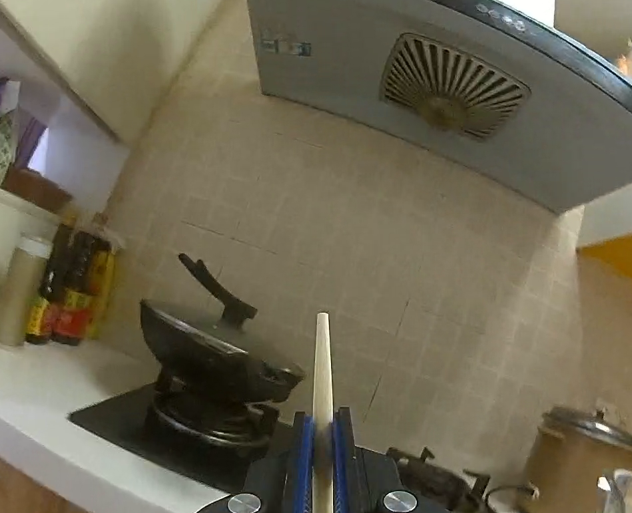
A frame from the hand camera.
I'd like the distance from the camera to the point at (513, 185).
Looks like 102.2 cm.
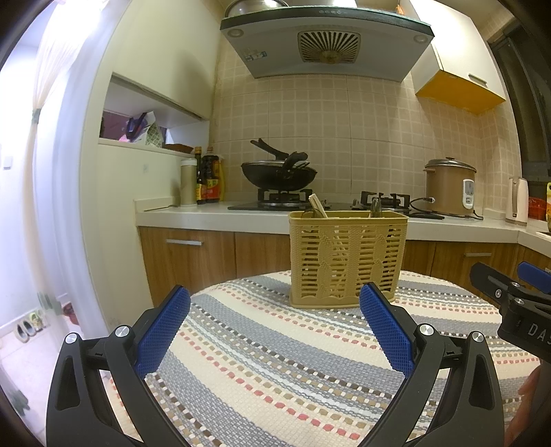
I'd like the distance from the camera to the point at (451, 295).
Looks like 28.2 cm.
